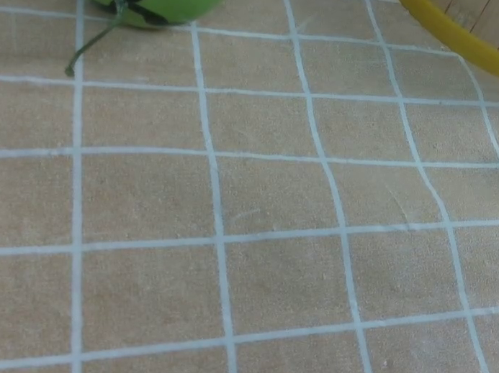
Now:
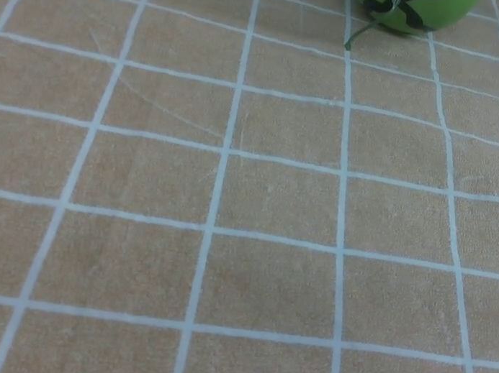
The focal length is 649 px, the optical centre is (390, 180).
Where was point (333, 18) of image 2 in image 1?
[58, 23]
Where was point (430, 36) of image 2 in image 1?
[193, 22]
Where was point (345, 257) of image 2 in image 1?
[84, 364]
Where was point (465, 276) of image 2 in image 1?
[239, 346]
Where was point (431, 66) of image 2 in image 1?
[195, 65]
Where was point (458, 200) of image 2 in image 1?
[229, 246]
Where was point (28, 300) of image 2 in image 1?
out of view
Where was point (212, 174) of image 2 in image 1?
out of view
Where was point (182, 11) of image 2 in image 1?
out of view
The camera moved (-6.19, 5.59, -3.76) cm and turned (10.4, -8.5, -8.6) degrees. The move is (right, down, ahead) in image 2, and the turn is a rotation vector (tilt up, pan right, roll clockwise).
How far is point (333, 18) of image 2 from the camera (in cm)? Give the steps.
Match in image 1: (58, 23)
Lens distortion: small
Without the rotation = (58, 23) rotated by (-10.4, 8.5, 8.6) degrees = (195, 112)
Parallax in x = 195 − 333 = -138 px
Pixels from centre = 195 − 390 = -195 px
Depth = (focal length × move right − pixels from centre × move ahead) / parallax = (649 × (-6.19) − (-195) × (-3.76)) / (-138) = (-4017.31 − 733.2) / (-138) = -4750.51 / (-138) = 34.4 cm
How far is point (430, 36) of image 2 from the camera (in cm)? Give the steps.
Match in image 1: (193, 22)
Lens distortion: small
Without the rotation = (193, 22) rotated by (-10.4, 8.5, 8.6) degrees = (314, 127)
Parallax in x = 314 − 430 = -116 px
Pixels from centre = 314 − 390 = -76 px
Depth = (focal length × move right − pixels from centre × move ahead) / parallax = (649 × (-6.19) − (-76) × (-3.76)) / (-116) = (-4017.31 − 285.76) / (-116) = -4303.07 / (-116) = 37.1 cm
